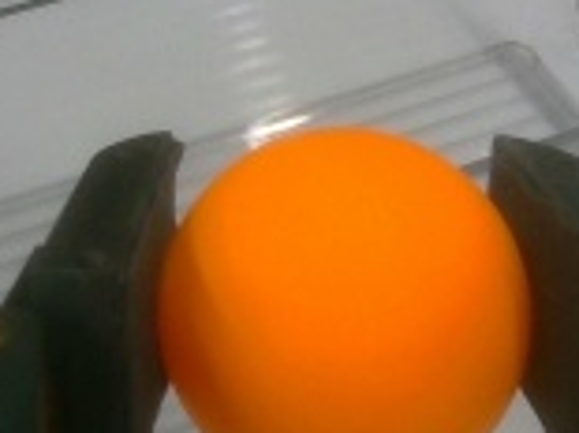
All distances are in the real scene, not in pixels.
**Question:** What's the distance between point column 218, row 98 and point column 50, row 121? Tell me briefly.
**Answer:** Just about 5.5 centimetres.

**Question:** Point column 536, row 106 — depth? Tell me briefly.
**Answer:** I'd say 27.7 centimetres.

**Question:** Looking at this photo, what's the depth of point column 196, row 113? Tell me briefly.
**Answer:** Around 26.4 centimetres.

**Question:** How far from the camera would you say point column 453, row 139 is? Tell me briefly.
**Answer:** Maybe 26.8 centimetres.

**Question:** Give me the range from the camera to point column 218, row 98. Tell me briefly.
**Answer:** Around 26.4 centimetres.

